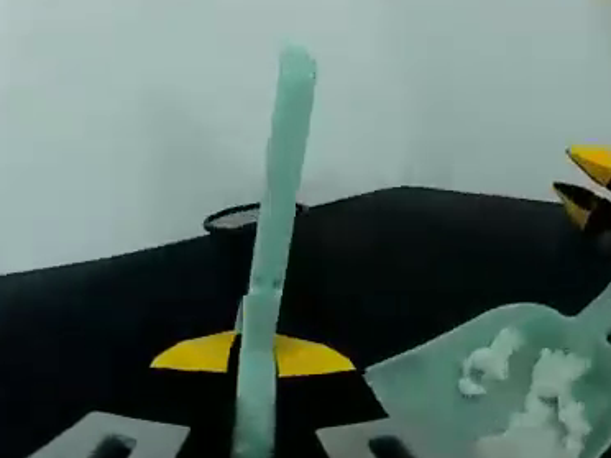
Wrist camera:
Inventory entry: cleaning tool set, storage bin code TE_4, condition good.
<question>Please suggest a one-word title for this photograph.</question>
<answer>Cleanup</answer>
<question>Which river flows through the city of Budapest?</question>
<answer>The Danube</answer>
<question>What is the distance between the camera and the black tabletop at (13, 329), in millimeters? Answer in JSON.</question>
<answer>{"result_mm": 272}</answer>
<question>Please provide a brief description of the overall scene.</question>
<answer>A gripper with yellow fingertips is positioned around a long, pale green handle above a black surface. To the right is a flat green pan-like object holding crumpled white material, and another yellow-and-black gripper-like device appears at the right edge. The background is a plain pale grey.</answer>
<question>Looking at this photo, what's the depth of pixel (89, 220), in millimeters? Answer in JSON.</question>
<answer>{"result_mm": 504}</answer>
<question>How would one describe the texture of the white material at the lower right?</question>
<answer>Crumpled and lumpy</answer>
<question>Which of pixel (161, 53) and the point at (270, 265) is at the front, depth-wise? Answer in JSON.</question>
<answer>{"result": "point at (270, 265)"}</answer>
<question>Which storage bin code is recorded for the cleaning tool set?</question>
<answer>The recorded storage bin code is TE_4.</answer>
